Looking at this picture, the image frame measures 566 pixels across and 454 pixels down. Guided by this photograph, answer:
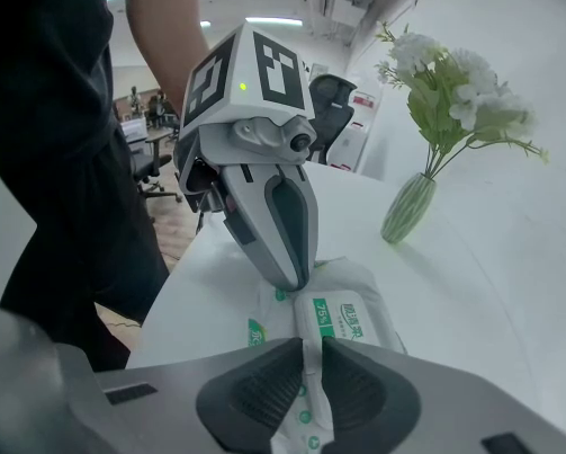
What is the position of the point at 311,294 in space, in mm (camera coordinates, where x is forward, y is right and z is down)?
(139, 24, 59)

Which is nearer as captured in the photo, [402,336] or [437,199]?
[402,336]

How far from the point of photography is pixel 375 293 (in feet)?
0.48

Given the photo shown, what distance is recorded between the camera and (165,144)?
305.7 cm

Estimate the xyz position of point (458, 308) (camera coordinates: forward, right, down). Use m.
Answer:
(0.176, 0.294, 0.130)

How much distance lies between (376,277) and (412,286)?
0.222ft

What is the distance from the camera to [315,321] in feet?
0.39

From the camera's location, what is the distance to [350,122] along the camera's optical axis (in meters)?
1.50

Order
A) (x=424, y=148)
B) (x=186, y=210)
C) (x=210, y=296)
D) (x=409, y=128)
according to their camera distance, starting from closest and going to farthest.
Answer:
(x=210, y=296) → (x=424, y=148) → (x=409, y=128) → (x=186, y=210)

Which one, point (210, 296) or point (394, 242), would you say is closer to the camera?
point (210, 296)

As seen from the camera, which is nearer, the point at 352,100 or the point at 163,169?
the point at 352,100

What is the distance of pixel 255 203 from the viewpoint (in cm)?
12.9

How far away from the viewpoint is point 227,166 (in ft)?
0.39

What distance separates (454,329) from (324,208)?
325 millimetres

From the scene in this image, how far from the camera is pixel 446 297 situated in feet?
0.63

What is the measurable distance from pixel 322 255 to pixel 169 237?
165.5cm

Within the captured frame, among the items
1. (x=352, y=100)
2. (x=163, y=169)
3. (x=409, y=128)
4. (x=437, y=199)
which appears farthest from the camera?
(x=163, y=169)

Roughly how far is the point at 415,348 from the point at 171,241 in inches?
68.68

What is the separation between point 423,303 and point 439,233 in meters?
0.29

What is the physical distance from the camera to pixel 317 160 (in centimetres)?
149.0

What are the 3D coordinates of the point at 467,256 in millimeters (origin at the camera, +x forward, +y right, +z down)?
(288, 478, 60)

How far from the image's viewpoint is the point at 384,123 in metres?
1.18

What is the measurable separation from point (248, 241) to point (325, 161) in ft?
5.41
